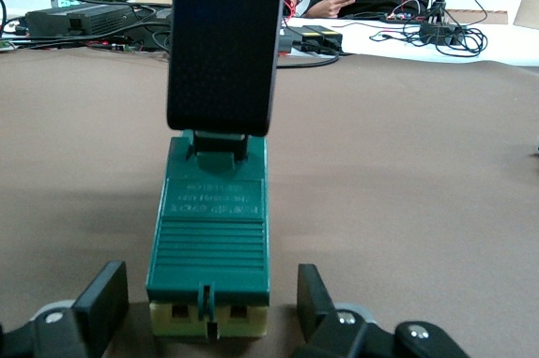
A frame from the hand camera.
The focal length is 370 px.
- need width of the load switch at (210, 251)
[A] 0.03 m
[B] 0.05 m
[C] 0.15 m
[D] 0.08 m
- B
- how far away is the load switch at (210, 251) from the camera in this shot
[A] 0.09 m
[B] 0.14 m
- B
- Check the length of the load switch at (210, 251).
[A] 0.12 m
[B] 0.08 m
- B
